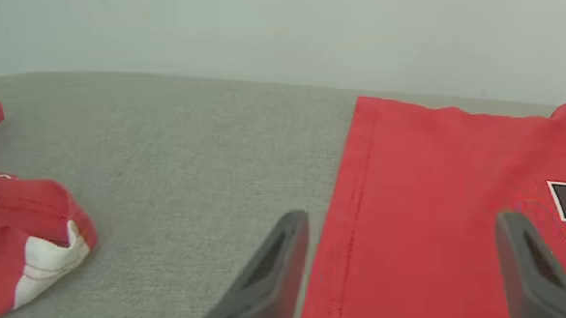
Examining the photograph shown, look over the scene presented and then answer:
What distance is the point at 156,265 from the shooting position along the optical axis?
0.806 ft

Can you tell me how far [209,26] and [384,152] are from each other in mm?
343

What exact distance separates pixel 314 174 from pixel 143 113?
15.0cm

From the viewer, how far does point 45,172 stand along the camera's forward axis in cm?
31.7

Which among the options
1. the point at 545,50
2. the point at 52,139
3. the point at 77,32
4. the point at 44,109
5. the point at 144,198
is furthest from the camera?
the point at 77,32

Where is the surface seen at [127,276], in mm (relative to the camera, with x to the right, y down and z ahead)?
(-71, 56, 241)

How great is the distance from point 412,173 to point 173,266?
0.15m

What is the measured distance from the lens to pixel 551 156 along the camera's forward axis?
11.92 inches

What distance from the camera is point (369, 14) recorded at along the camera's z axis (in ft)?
1.80

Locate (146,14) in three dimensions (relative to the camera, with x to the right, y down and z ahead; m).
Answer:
(-0.150, -0.164, 0.587)

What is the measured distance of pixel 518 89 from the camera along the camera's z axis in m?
0.57

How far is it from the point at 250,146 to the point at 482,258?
0.17 meters

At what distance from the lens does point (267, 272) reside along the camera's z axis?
0.299 ft

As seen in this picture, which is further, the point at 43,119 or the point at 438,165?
the point at 43,119

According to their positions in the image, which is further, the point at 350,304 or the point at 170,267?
the point at 170,267

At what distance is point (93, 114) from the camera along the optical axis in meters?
0.38

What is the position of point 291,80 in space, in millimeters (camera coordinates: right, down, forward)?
(12, -97, 607)

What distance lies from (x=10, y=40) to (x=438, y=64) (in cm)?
50.4

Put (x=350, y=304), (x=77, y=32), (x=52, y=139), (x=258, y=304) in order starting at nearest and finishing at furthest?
1. (x=258, y=304)
2. (x=350, y=304)
3. (x=52, y=139)
4. (x=77, y=32)

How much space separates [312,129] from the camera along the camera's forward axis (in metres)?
0.35

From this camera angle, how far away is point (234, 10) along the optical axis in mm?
571

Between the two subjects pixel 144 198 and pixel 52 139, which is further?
pixel 52 139

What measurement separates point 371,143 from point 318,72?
0.949 ft
